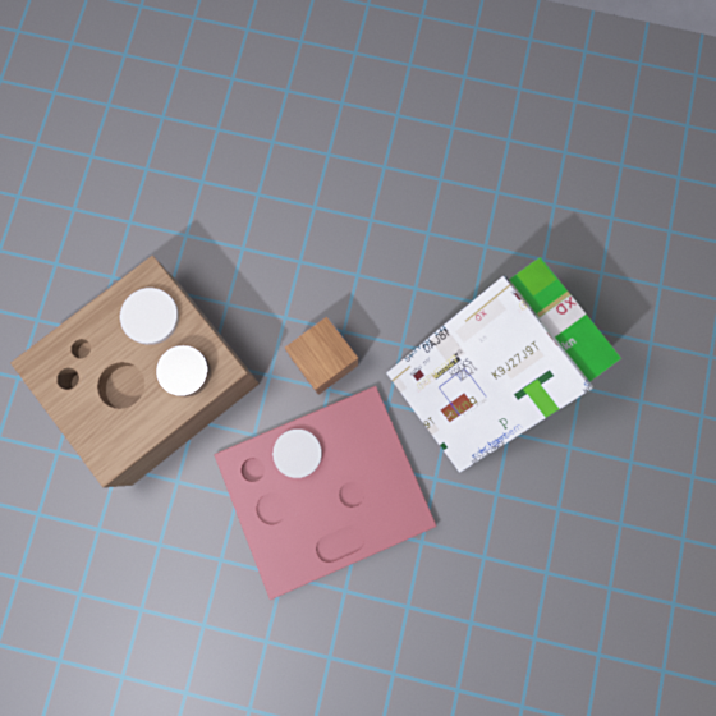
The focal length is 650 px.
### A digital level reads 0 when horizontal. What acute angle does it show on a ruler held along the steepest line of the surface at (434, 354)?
Approximately 41 degrees.

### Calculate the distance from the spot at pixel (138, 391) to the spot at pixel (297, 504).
Approximately 16.9cm.

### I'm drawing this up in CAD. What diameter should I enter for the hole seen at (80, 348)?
Approximately 1.7cm.

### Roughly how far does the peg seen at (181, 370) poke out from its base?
Approximately 1.7cm.

